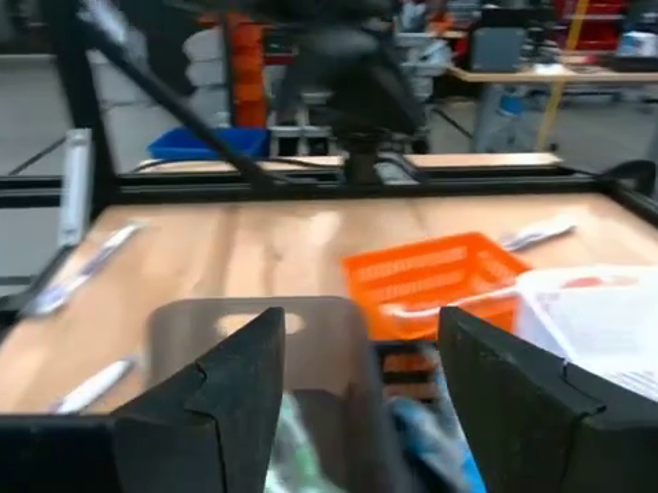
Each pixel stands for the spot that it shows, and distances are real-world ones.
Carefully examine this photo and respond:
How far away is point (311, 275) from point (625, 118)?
4772 millimetres

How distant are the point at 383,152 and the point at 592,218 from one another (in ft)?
0.968

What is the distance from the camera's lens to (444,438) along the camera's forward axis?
270mm

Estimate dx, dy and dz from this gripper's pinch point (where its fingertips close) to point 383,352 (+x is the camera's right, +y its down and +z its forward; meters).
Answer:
(0.029, 0.054, 0.196)

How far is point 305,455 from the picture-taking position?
238 millimetres

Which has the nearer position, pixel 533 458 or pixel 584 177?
pixel 533 458

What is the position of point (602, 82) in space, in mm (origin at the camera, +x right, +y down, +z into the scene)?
(1286, -771, 2101)

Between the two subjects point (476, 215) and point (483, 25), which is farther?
point (483, 25)

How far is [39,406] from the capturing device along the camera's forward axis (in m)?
0.316

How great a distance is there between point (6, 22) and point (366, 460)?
20.727 ft

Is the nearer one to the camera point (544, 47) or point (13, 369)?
point (13, 369)

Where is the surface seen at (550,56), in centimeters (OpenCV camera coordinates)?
(115.5, -99.1, 232.8)

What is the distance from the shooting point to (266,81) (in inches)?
91.71

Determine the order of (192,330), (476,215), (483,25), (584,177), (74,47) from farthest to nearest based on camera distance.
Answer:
(483,25)
(584,177)
(476,215)
(74,47)
(192,330)

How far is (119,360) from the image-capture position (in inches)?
14.01

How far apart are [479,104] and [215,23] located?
152.6cm

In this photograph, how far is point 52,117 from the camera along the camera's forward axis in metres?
3.855

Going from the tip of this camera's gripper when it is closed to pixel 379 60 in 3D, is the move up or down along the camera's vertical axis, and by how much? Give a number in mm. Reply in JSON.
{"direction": "up", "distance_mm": 142}

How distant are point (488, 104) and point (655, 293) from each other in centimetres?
242.1

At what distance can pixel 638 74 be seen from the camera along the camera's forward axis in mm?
2125

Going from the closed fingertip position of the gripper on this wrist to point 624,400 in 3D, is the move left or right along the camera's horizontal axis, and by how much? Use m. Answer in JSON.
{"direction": "right", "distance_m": 0.033}

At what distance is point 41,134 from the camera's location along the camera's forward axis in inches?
135.10

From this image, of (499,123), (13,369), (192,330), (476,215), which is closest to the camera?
(192,330)

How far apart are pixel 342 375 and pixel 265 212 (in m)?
0.324

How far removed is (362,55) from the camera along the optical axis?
27.8 centimetres

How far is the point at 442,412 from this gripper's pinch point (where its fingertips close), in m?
0.213

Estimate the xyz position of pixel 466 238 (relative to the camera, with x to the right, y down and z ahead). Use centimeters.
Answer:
(13.4, -0.7, 43.5)
